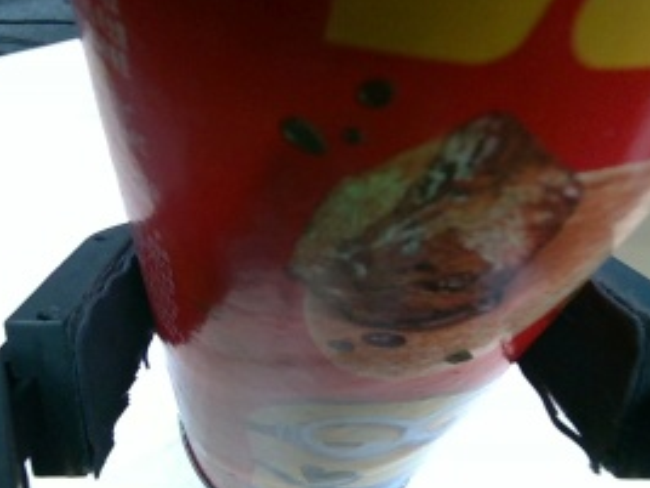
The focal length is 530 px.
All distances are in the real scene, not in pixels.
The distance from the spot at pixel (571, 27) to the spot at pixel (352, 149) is 1.6 centimeters.
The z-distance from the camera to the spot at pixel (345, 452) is 8.2 centimeters.
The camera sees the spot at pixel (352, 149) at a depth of 4.1 centimeters.
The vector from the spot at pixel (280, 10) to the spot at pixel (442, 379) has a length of 5.1 centimeters.
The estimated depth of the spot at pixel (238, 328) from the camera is 6.2 centimeters.
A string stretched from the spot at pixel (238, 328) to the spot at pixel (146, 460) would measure 24.7 centimeters.
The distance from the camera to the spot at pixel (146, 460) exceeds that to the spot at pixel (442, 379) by 20.2 centimeters.
